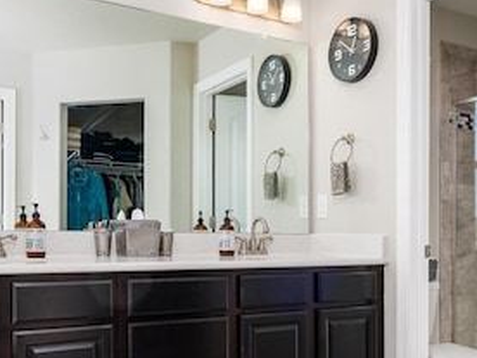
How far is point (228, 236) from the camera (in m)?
2.80
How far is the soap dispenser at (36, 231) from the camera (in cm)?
239.3
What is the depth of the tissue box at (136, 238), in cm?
252.5
